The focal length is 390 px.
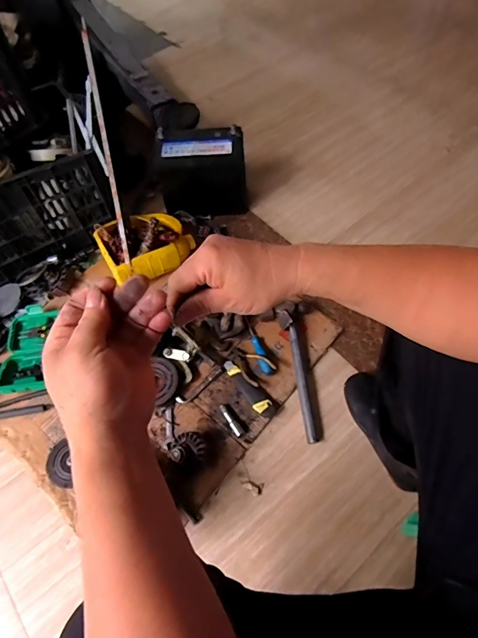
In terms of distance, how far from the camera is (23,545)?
0.764 metres

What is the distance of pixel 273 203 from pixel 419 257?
0.855 meters

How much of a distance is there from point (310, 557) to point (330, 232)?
0.794 meters

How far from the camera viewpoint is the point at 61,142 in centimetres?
100.0

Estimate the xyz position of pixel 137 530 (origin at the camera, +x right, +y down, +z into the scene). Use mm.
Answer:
(-67, 140, 256)

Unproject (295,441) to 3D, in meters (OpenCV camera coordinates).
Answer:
(0.120, 0.258, 0.819)

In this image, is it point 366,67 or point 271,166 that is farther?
point 366,67

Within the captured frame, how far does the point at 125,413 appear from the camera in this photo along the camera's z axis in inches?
11.08

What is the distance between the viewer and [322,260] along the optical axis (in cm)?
34.0

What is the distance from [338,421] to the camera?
832 millimetres

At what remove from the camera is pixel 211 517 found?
2.484 ft

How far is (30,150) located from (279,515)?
3.408ft

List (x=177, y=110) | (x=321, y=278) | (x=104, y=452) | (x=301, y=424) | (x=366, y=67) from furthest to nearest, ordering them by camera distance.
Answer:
(x=366, y=67), (x=177, y=110), (x=301, y=424), (x=321, y=278), (x=104, y=452)

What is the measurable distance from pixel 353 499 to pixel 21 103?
1.124 m

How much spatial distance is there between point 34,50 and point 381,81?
4.084ft

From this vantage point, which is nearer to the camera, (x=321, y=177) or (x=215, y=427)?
(x=215, y=427)

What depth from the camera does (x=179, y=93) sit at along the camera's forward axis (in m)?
1.531

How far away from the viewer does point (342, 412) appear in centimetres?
83.8

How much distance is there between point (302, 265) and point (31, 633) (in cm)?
77.7

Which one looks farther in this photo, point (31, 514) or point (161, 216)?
point (161, 216)

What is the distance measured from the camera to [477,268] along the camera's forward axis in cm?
32.2

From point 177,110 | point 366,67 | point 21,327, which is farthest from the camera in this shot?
point 366,67

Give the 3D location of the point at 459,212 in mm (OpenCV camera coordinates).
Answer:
(615, -296, 1084)
